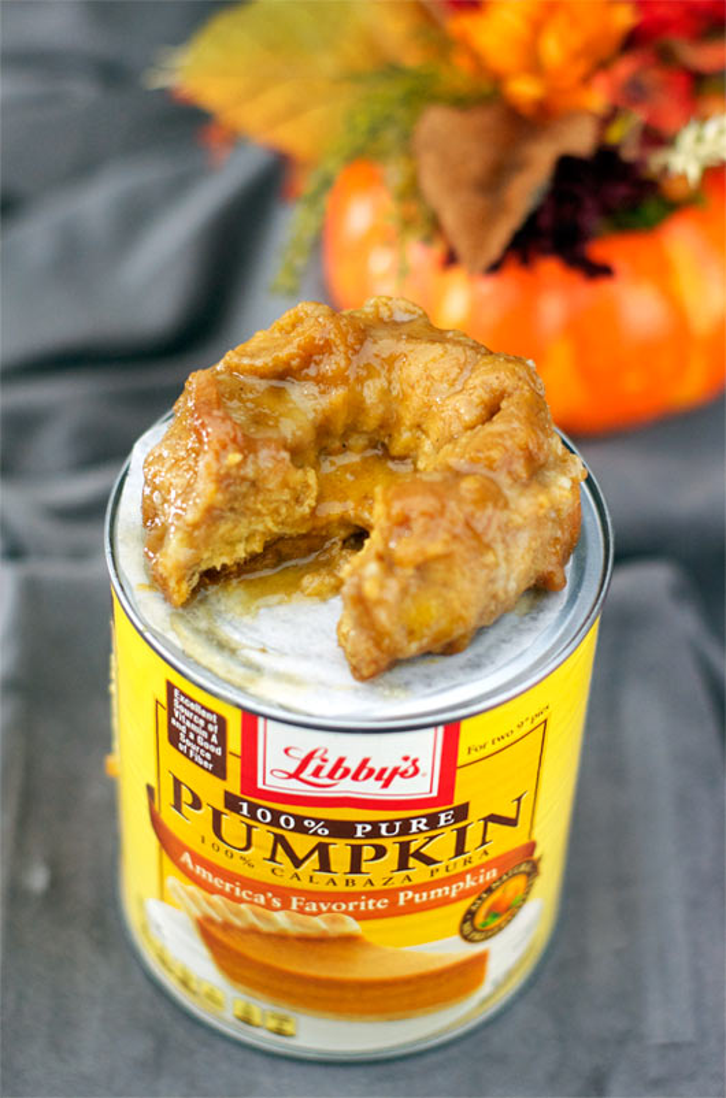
### Give the 3D distance separating the can of pumpkin at pixel (343, 808) and the can rim at pixel (359, 724). Measure in centimeters.
2.8 centimeters

### Work out how far the metal can lid is from the camera's viewpoint. Measure in centimeters.
42.3 centimeters

### From where the camera stands, is the can rim or the surface at (492, 23) closer?
The can rim

### What's the camera's distance to the can of pumpkin at pixel (343, 808)? Measure in centimeters.
42.7 centimeters

### Straight-line distance, the metal can lid at pixel (311, 653) to the surface at (654, 77)? Measure in centimeters.
26.6 centimeters

### Tell me how far into the scene the surface at (412, 430) sits, measured from the camera. Measure in centimeters.
44.1 centimeters

### What is the distance between the camera and the surface at (654, 77)? Measure in centimeters.
61.2 centimeters

### What is the distance between the camera and the surface at (563, 652)? Measure in centimeters.
42.4 centimeters

